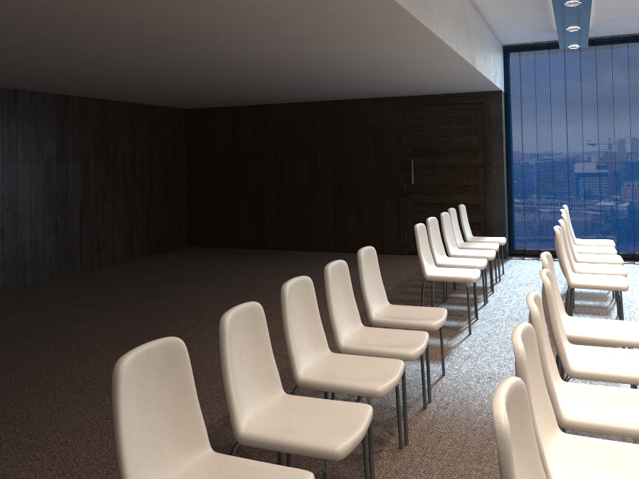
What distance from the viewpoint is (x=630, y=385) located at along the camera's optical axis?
4115 mm

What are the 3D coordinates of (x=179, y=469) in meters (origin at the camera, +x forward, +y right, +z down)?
(2.25, -0.47, 0.76)

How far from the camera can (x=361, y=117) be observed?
9870 mm

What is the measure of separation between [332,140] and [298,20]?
5.97 meters

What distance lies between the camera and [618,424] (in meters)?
2.56

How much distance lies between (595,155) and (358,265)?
6114 mm

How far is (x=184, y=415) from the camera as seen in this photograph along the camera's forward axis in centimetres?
232

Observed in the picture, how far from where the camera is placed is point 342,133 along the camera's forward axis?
32.9 feet

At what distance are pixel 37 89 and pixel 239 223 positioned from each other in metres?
4.18

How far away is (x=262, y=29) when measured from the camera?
4.43 meters

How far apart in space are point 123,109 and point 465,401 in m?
7.33

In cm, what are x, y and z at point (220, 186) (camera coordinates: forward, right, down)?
(1099, -173, -92)

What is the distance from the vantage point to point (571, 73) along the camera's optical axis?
886 centimetres

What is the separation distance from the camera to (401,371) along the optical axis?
10.6 ft

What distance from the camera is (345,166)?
33.1ft

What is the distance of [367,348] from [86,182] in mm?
6572

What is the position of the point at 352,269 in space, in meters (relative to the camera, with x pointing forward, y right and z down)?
(8.74, 0.44, 0.40)

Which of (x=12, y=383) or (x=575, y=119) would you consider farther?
(x=575, y=119)

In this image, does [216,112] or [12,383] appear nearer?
[12,383]

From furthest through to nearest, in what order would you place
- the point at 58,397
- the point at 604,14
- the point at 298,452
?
the point at 604,14 → the point at 58,397 → the point at 298,452

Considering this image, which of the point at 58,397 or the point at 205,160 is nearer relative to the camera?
the point at 58,397

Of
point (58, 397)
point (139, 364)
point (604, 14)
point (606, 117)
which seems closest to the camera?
point (139, 364)

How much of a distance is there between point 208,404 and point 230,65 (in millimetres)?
3401
